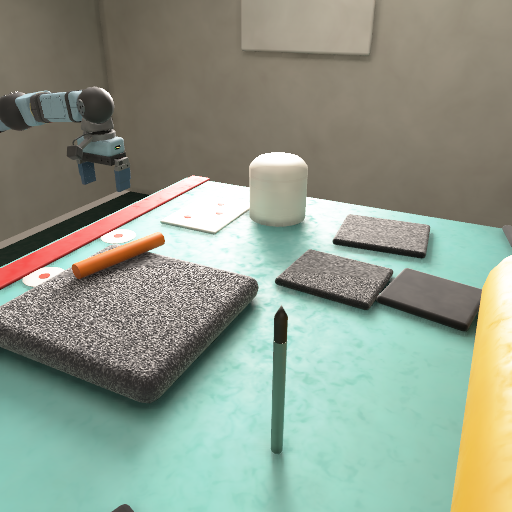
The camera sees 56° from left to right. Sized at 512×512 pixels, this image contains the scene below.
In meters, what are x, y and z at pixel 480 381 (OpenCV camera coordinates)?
(0.318, 0.178, 0.685)

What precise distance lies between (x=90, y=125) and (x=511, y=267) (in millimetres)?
908

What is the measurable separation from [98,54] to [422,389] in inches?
148.66

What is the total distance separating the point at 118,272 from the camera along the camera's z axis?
1215 millimetres

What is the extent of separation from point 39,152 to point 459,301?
127.36 inches

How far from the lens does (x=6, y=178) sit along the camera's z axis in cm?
330.9

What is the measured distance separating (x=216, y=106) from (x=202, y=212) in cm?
213.8

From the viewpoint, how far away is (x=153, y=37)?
3.625 metres

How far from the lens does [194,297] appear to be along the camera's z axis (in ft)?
3.638

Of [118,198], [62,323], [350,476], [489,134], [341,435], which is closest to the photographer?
[350,476]

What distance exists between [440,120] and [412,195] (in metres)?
0.510

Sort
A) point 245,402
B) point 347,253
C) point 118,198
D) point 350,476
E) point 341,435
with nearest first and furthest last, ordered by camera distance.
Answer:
point 350,476
point 341,435
point 245,402
point 347,253
point 118,198

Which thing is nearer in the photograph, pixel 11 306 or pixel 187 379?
pixel 187 379

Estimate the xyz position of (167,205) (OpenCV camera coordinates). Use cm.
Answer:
(-33.2, -19.0, 181.4)

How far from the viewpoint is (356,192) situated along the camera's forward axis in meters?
3.405

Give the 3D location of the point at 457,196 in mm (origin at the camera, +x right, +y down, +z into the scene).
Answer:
(1298, -383, 3113)

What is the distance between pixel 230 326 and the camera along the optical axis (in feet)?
3.643

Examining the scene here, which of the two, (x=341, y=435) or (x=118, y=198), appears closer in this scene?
(x=341, y=435)

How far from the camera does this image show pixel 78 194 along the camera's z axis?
3.929 meters

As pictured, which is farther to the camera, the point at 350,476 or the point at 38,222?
the point at 38,222

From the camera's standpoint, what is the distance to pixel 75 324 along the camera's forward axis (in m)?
1.010

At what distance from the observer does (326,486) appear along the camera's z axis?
28.90 inches

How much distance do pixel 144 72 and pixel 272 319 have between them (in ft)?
10.551
